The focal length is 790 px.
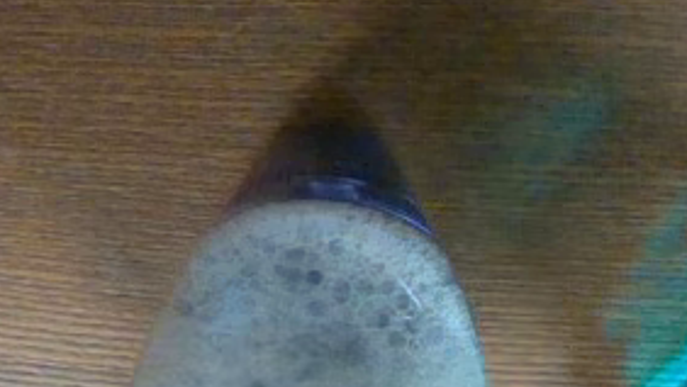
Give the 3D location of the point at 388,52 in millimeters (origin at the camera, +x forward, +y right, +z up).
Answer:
(186, 9, 31)

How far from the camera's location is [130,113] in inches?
7.42

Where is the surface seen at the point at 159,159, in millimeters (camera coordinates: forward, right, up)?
(190, -45, 8)

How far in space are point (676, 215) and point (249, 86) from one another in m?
0.10

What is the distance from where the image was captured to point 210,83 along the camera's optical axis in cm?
18.7

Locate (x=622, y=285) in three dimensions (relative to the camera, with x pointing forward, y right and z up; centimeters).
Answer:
(19.4, 6.5, -2.2)

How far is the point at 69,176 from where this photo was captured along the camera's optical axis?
0.19 m

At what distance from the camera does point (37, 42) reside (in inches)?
7.33

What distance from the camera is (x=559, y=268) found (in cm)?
19.3

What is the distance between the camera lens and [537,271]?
19.3cm

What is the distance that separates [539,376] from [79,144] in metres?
0.13

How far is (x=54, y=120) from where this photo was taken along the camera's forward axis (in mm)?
189

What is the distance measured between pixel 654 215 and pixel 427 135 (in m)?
0.06

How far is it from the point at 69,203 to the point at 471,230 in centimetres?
9.8

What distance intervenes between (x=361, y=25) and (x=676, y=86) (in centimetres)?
7.0

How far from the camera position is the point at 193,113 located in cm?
18.8

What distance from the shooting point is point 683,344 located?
7.71 inches
